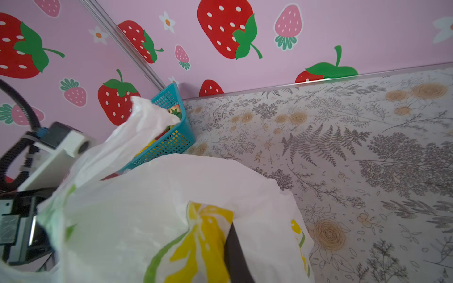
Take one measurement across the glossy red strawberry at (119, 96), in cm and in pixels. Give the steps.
Real size ~ 15.9 cm
Edge pixels: (104, 110), (132, 85)
Size in pixels = sqrt((132 - 104)**2 + (110 - 85)**2) = 38 px
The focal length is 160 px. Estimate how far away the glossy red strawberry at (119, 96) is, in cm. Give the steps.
Distance = focal length * real size / size in pixels = 160 * 15.9 / 38 = 66.9 cm
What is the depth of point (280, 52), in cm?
44.9
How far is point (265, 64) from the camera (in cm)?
49.5
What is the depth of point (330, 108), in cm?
36.2
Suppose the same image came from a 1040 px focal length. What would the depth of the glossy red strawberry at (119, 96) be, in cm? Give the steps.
Distance = focal length * real size / size in pixels = 1040 * 15.9 / 38 = 435.2 cm
